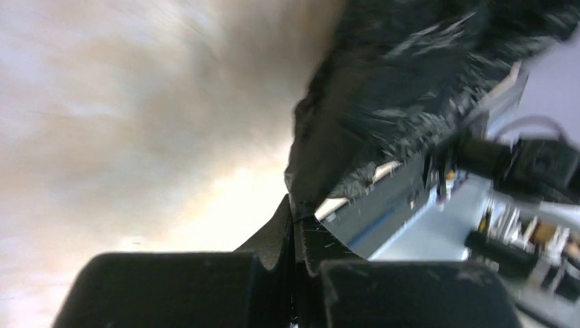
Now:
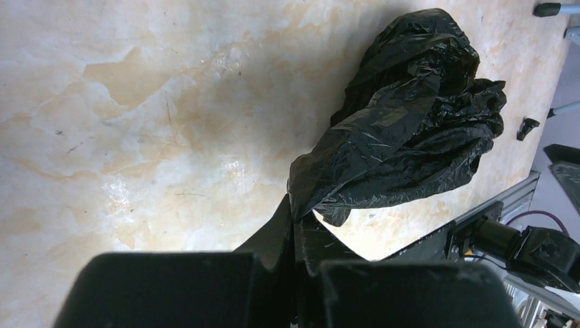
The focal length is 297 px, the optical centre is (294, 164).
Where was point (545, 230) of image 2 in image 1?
[539, 141]
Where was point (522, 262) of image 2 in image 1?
[514, 180]
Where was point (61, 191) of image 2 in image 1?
out of view
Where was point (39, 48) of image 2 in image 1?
out of view
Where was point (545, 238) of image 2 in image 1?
[539, 147]
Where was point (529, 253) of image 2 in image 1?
[521, 169]
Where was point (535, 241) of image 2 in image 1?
[527, 154]
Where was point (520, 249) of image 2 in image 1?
[511, 165]
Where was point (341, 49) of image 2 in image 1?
out of view
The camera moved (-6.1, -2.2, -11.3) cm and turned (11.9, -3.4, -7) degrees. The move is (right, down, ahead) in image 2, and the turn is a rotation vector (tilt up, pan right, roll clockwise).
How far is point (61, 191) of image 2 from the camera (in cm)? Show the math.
Same point in image 1: out of view, so can't triangulate
Depth ~ 16.5 cm
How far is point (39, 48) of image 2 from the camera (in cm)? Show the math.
Same point in image 1: out of view, so can't triangulate
Depth ~ 14.3 cm
